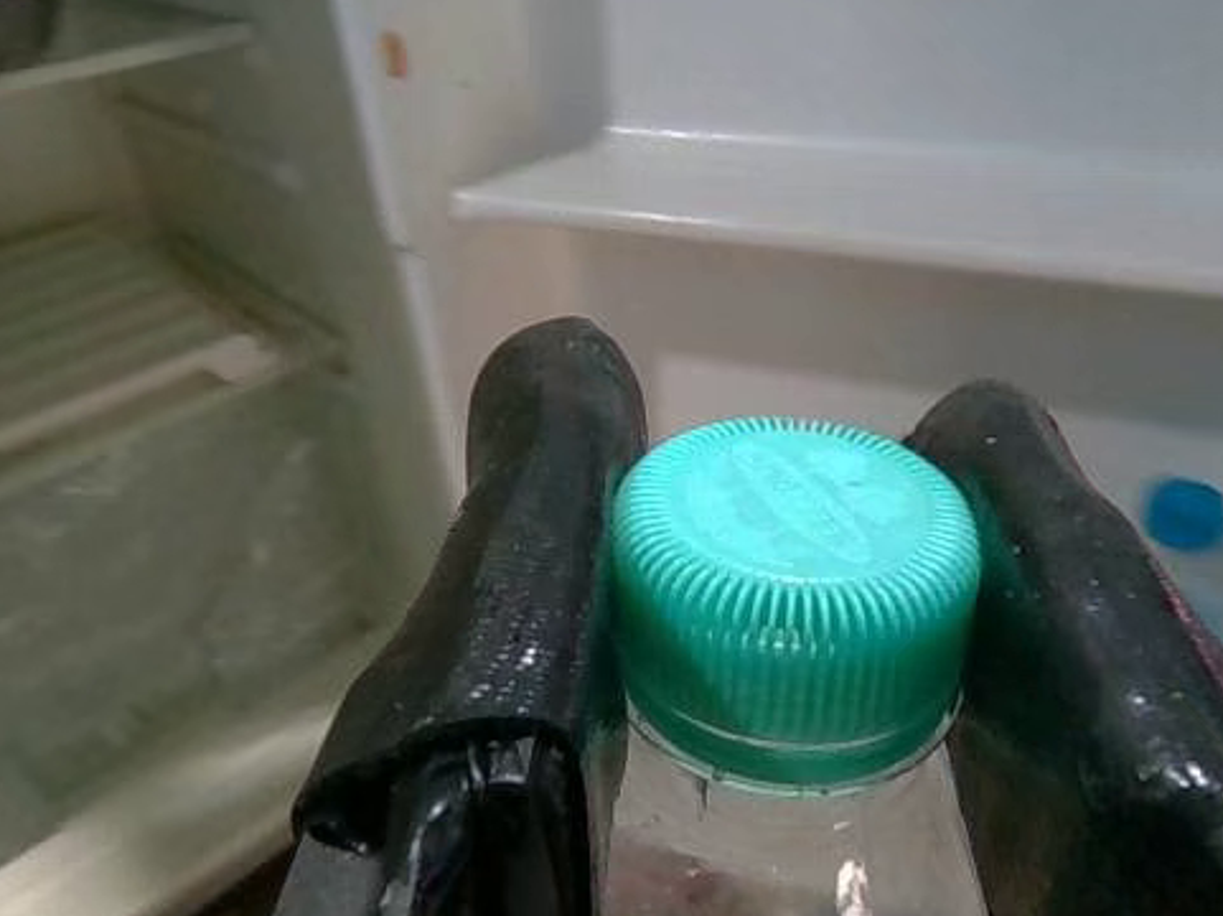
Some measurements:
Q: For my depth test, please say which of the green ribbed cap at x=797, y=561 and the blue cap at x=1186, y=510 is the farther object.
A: Seen from the camera, of the green ribbed cap at x=797, y=561 and the blue cap at x=1186, y=510 the further one is the blue cap.
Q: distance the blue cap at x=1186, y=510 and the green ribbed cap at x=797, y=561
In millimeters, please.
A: The distance of the blue cap at x=1186, y=510 from the green ribbed cap at x=797, y=561 is about 329 mm.
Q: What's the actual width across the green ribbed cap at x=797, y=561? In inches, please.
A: The physical width of the green ribbed cap at x=797, y=561 comes out to 1 in.
